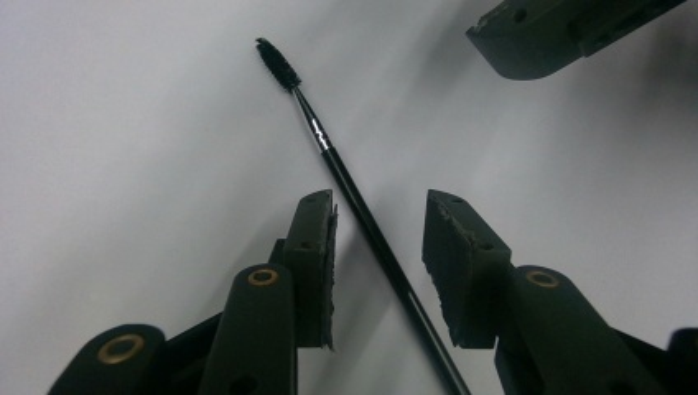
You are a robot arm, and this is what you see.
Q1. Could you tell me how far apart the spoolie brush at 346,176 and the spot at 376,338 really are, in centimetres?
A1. 5.7cm

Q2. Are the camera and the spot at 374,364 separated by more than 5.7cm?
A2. yes

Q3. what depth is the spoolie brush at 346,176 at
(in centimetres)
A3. 13.3cm

